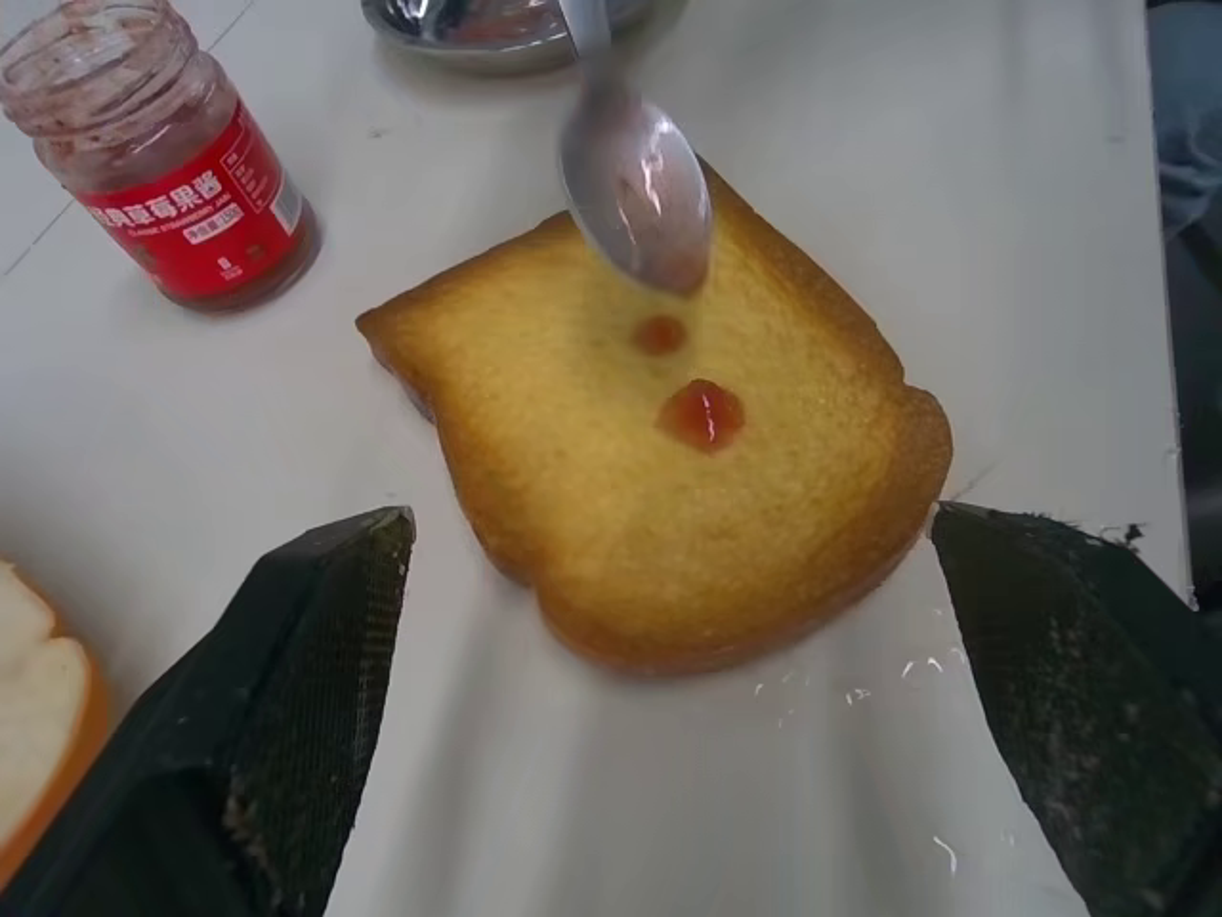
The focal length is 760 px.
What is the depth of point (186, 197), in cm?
21.9
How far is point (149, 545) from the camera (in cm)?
20.2
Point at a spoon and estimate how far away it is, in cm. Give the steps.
Location: (631, 167)
Edge pixels: (563, 178), (672, 123)
Size in the image = √((672 - 563)² + (178 - 123)²) = 122 px
Actual size ≈ 2.2 cm
Depth = focal length × actual size / size in the image = 760 × 2.2 / 122 = 13.7 cm
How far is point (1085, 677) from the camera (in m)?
0.069
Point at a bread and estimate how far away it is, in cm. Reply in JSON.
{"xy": [676, 553], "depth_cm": 15.5}
